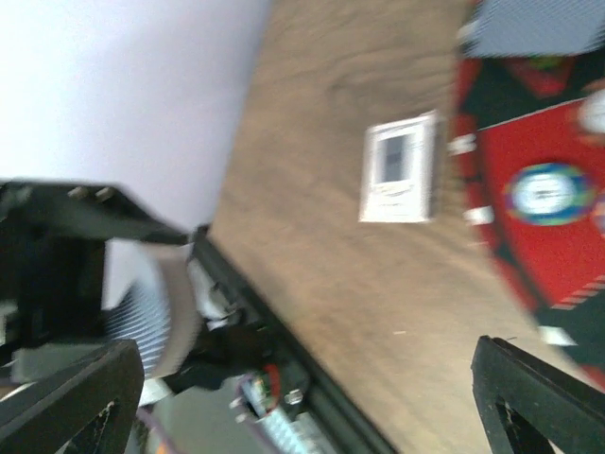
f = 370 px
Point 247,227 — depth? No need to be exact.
556mm.
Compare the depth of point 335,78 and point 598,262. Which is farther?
Point 335,78.
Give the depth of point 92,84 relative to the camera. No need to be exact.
529mm.
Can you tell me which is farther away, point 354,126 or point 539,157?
Point 354,126.
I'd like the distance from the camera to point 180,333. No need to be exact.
167mm.
